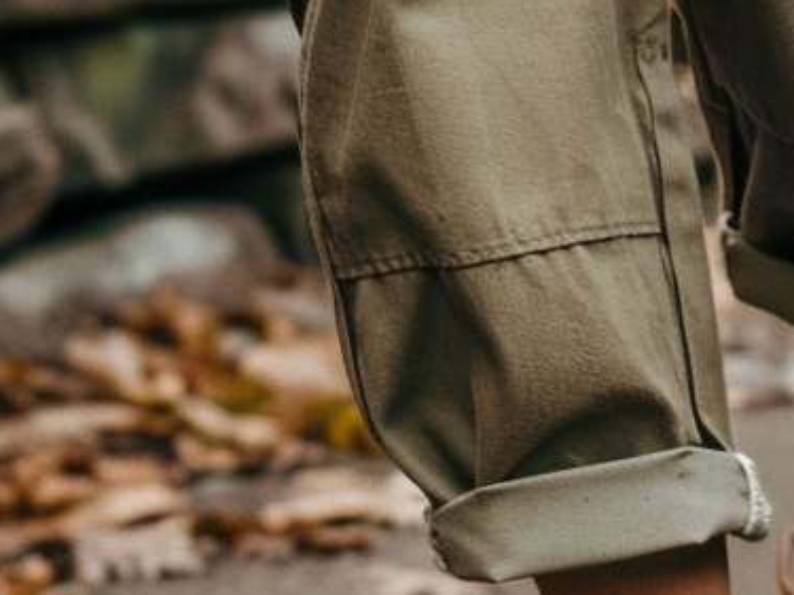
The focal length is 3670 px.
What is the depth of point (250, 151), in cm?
292.3
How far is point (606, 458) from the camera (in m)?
1.375
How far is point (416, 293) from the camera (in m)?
1.380
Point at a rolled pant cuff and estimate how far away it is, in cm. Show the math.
Position in the image: (600, 513)
Edges: (430, 538), (759, 488)
Apparent size = sqrt((759 - 430)**2 + (538 - 488)**2) = 333 px
Real size ~ 12.5 cm
Depth = focal length * real size / apparent size = 3670 * 12.5 / 333 = 137.8 cm
